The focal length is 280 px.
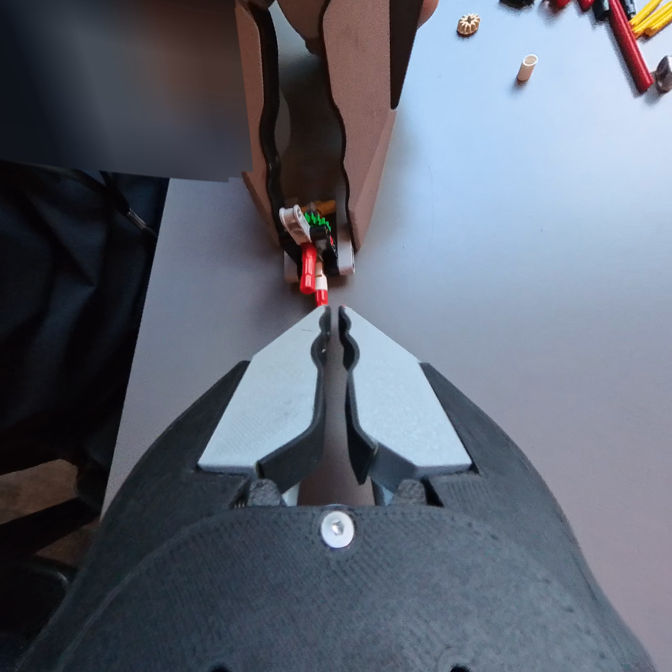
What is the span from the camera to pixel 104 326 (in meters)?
0.22

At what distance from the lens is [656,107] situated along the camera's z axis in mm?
144

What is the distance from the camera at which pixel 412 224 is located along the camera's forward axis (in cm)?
16.1

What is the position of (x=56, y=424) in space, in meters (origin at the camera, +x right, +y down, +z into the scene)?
(-0.247, 0.078, 0.249)

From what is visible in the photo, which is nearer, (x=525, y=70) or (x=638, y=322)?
(x=638, y=322)

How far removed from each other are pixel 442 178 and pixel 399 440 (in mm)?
155

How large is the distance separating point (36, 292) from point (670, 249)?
1.166 feet

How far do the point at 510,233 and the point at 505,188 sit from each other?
2.7cm

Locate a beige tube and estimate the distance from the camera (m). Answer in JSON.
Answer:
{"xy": [526, 67], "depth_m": 0.154}

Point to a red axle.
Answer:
[320, 296]

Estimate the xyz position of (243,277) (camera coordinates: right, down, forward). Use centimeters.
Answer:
(-5.8, -3.7, 17.7)

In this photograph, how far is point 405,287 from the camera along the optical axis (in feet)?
0.51

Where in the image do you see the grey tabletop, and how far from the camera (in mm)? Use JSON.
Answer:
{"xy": [509, 254], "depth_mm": 147}

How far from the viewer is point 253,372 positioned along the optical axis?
91 mm

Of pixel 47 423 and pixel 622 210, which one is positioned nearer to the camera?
pixel 622 210

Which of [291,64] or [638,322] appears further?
[291,64]

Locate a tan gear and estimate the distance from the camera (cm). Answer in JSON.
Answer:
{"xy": [468, 24], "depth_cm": 16.9}

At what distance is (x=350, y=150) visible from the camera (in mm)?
127

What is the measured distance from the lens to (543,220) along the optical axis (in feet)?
0.48

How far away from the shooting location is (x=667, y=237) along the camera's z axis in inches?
5.26

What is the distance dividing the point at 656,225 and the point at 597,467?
0.388 feet
